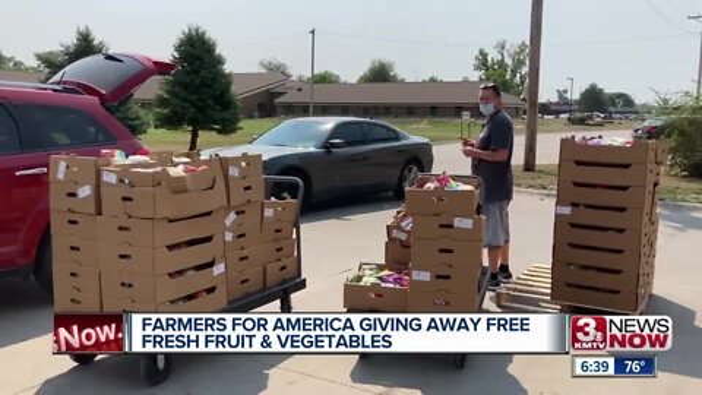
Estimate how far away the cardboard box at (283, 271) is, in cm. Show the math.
Opposite edges: (265, 277), (298, 264)
Actual size ≈ 27.1 cm
Size in pixels = sqrt((298 - 265)^2 + (277 - 264)^2) = 35 px
Focal length ≈ 680 px
Depth = focal length * actual size / size in pixels = 680 * 27.1 / 35 = 526.5 cm
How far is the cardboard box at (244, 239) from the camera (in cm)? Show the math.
Opposite edges: (224, 242), (260, 237)
Actual size ≈ 24.8 cm
Size in pixels = sqrt((260 - 224)^2 + (242 - 237)^2) = 36 px
Depth = focal length * actual size / size in pixels = 680 * 24.8 / 36 = 468.4 cm
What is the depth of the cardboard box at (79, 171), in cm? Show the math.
Opposite edges: (49, 159), (111, 162)
Actual size ≈ 37.2 cm
Size in pixels = sqrt((111 - 49)^2 + (162 - 159)^2) = 62 px
Depth = focal length * actual size / size in pixels = 680 * 37.2 / 62 = 408.0 cm
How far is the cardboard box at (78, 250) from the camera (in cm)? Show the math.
Opposite edges: (52, 246), (98, 255)
Actual size ≈ 29.0 cm
Size in pixels = sqrt((98 - 52)^2 + (255 - 246)^2) = 47 px
Depth = focal length * actual size / size in pixels = 680 * 29.0 / 47 = 419.6 cm
